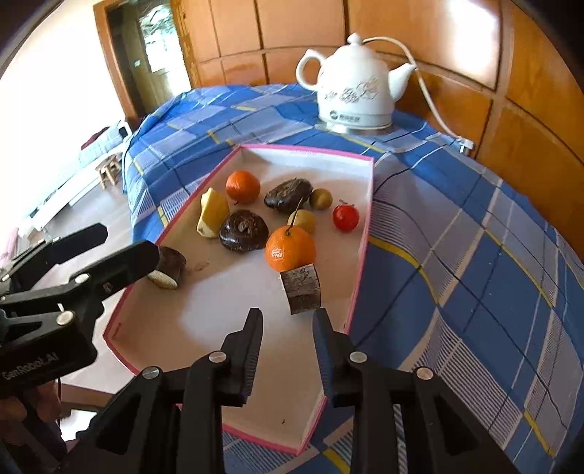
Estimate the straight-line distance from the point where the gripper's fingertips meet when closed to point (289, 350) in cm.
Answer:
4.4

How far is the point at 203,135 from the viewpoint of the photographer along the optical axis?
0.379m

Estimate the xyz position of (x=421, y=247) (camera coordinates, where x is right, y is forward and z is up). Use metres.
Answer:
(0.127, 0.185, 0.007)

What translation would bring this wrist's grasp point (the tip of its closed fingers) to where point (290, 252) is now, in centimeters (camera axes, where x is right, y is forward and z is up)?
(0.2, 4.2, 3.8)

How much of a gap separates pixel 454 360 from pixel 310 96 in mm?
670

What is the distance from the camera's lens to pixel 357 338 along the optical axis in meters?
0.157

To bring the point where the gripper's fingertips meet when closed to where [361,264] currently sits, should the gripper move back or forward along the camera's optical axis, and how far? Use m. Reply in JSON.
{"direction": "forward", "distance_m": 0.030}

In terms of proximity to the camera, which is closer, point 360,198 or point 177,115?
point 360,198

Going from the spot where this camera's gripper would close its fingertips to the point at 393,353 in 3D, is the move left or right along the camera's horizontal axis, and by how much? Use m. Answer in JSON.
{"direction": "right", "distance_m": 0.076}

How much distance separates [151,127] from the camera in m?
0.582

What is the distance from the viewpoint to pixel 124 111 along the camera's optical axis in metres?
1.576

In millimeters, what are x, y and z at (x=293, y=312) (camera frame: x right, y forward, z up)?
(5, 156, -42)

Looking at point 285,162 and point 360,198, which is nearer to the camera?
point 360,198

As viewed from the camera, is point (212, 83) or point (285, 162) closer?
point (285, 162)

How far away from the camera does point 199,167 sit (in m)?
0.316

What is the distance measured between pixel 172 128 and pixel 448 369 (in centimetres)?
76.8

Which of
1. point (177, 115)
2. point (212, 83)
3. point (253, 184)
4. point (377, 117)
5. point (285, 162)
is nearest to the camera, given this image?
point (253, 184)

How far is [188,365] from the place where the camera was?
0.499 ft

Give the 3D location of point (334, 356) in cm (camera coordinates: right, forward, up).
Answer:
(1.8, 7.8, -3.9)

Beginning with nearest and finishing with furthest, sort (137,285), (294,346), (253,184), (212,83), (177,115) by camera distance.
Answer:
1. (294,346)
2. (137,285)
3. (253,184)
4. (177,115)
5. (212,83)

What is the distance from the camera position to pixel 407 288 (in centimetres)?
15.9

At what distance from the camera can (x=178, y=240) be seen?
0.738 feet

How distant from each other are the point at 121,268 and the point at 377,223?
0.216 metres

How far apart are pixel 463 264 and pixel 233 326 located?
239 mm

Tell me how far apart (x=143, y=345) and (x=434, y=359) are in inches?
9.82

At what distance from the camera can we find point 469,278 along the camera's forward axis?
177 millimetres

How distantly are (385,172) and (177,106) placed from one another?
2.685 feet
